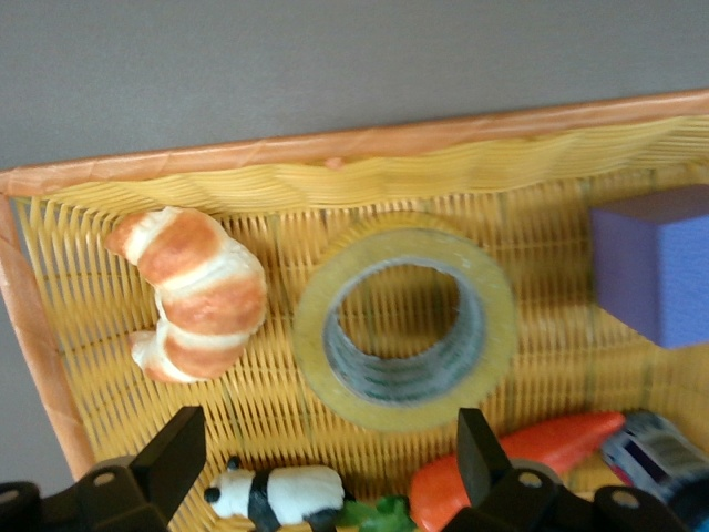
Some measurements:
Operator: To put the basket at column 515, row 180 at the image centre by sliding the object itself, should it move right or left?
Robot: Left.
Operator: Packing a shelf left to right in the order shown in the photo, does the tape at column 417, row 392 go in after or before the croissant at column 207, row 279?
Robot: After.
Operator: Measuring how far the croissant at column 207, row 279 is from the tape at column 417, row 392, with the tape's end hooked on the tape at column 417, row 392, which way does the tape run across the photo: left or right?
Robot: Left.
